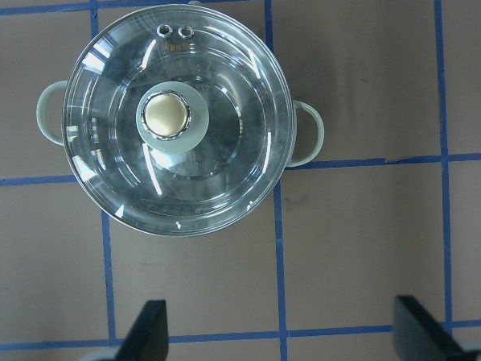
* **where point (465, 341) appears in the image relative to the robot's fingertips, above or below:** Below
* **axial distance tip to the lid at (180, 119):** 174 millimetres
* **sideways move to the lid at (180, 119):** 73 millimetres left
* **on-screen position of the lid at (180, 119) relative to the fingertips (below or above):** Above
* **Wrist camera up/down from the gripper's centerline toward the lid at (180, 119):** Up
